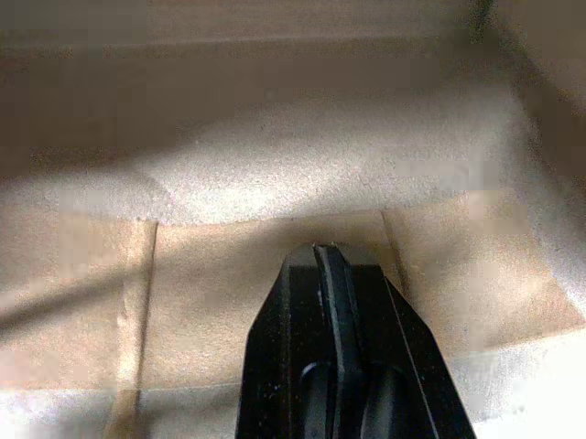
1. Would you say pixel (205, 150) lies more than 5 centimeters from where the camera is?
yes
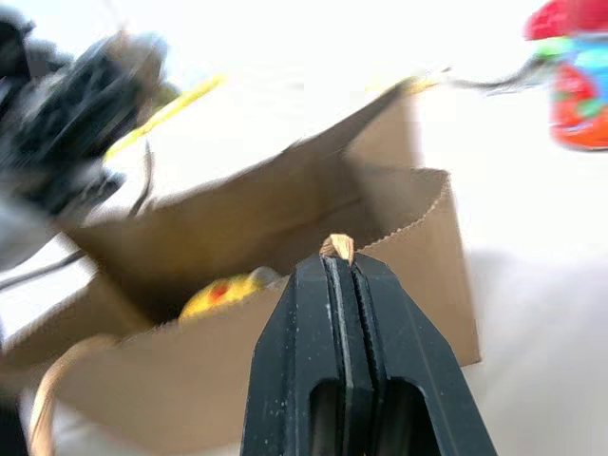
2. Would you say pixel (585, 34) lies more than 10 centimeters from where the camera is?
yes
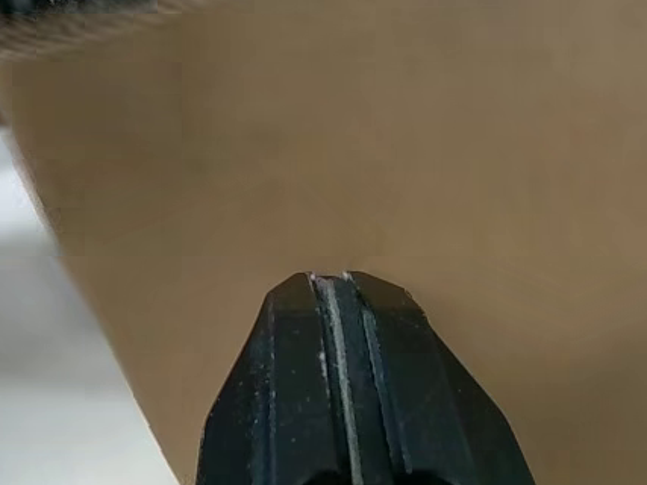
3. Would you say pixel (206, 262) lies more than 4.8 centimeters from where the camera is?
yes
